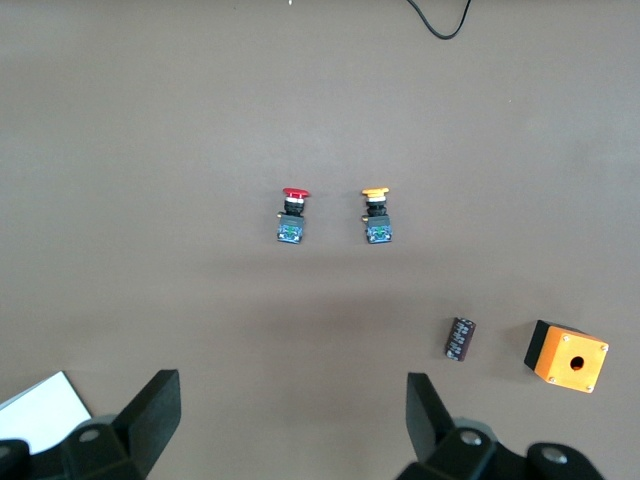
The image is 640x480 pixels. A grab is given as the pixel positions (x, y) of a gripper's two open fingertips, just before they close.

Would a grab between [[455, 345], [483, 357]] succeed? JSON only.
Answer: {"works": false, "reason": "finger_hits_object"}

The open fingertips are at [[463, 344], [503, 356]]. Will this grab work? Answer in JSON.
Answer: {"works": false, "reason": "finger_hits_object"}

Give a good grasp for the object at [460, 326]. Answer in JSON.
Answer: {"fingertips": [[441, 356], [473, 316]]}

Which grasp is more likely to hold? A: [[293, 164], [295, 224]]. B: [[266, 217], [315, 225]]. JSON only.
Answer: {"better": "B", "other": "finger_hits_object"}

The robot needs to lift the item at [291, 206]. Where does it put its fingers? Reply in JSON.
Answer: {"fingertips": [[271, 212], [311, 218]]}

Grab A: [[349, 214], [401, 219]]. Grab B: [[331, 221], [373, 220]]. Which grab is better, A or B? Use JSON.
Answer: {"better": "A", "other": "finger_hits_object"}

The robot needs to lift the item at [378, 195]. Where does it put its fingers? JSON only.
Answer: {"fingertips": [[355, 217], [392, 213]]}

